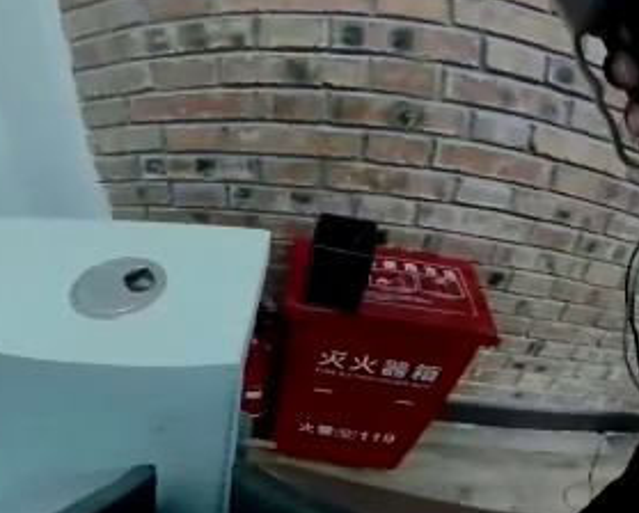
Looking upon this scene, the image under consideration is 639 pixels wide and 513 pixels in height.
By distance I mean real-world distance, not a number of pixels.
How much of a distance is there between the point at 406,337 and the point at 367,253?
161 mm

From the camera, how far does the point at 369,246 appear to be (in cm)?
52.1

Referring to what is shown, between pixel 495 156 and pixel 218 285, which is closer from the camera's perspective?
pixel 218 285

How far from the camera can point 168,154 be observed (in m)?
0.597

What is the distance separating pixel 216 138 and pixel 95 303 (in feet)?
1.591

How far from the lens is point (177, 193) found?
0.641 m

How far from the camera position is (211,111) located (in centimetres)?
56.4

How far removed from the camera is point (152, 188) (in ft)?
2.070

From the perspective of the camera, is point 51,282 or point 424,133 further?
point 424,133

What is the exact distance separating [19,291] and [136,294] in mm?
87

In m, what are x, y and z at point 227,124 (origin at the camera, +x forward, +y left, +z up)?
(0.579, 0.147, 0.233)

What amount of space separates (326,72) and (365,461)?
840 mm

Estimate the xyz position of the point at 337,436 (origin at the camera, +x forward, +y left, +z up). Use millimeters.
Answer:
(748, -61, -401)

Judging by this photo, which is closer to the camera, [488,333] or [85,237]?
[85,237]

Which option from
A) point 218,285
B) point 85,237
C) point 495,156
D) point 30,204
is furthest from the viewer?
point 495,156

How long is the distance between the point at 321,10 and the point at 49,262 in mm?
524

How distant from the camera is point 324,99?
1.860 feet

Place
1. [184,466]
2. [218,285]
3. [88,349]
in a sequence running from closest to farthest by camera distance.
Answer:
[184,466] → [88,349] → [218,285]

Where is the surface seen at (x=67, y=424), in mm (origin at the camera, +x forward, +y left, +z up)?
(96, 91, -65)

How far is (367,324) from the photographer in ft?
1.820

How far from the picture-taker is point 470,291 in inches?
24.82

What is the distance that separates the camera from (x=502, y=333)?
32.57 inches

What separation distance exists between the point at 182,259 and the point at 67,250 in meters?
0.096
